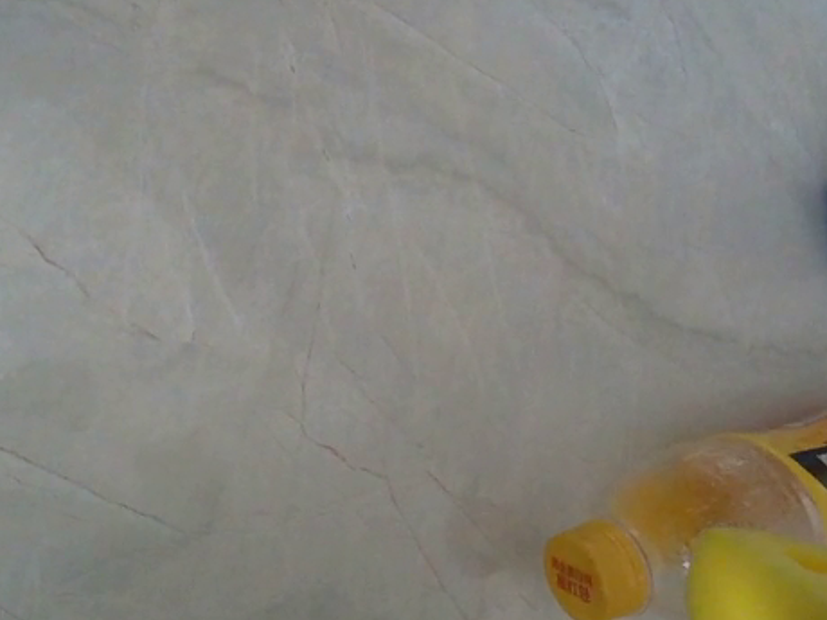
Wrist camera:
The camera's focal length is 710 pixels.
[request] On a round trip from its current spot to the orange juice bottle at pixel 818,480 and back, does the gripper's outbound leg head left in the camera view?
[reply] no
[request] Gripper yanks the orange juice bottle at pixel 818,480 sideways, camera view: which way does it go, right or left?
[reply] left
